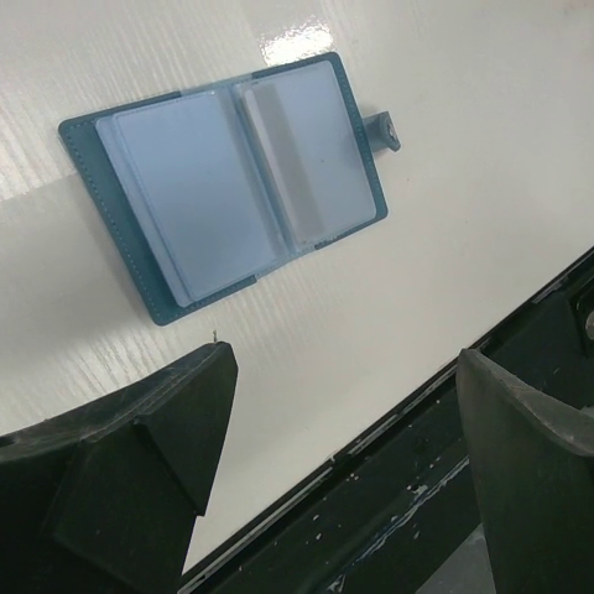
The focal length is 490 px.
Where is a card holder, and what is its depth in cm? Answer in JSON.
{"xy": [223, 180], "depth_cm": 25.0}
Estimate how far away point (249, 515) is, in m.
0.293
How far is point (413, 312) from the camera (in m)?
0.345
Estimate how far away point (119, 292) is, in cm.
23.6
